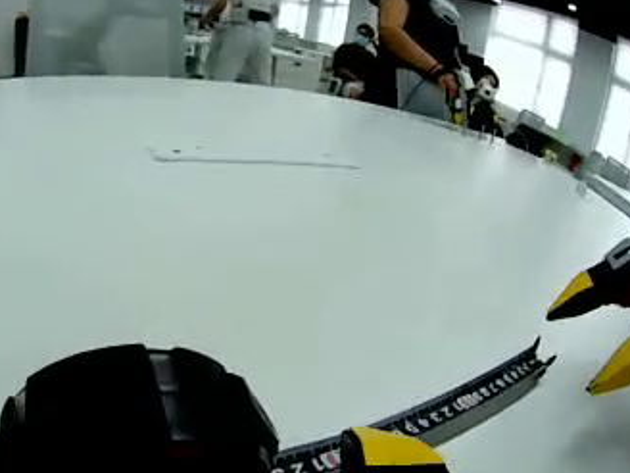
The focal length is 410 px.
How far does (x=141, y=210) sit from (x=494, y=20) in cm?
684.9

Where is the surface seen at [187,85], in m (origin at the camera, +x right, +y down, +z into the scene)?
(-0.299, -0.380, 0.924)

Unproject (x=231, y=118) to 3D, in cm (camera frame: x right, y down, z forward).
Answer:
(-14.5, -21.7, 71.0)

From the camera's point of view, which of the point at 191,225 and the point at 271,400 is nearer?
the point at 271,400

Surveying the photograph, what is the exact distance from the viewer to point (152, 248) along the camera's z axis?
29.1 cm

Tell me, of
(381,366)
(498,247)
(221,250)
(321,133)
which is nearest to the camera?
(381,366)

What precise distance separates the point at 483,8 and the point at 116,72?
655.1 centimetres

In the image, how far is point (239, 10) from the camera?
7.720ft

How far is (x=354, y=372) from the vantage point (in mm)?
244

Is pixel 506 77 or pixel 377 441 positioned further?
pixel 506 77

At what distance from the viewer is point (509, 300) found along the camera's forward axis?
38.6 centimetres

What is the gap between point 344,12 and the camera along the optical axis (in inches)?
241.81

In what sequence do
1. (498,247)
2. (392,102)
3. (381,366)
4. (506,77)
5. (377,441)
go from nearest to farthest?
(377,441) < (381,366) < (498,247) < (392,102) < (506,77)

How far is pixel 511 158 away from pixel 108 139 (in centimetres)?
128.9

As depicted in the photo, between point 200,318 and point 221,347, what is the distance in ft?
0.09

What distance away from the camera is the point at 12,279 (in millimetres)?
211

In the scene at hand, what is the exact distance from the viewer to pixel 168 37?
0.98 meters

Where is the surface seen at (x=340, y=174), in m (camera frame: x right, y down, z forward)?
(0.038, -0.086, 0.567)

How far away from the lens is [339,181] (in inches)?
21.05

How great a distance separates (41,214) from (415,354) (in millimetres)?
320

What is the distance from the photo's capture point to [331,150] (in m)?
0.67

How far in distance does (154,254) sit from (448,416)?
0.23 meters

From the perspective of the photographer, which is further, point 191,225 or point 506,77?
point 506,77
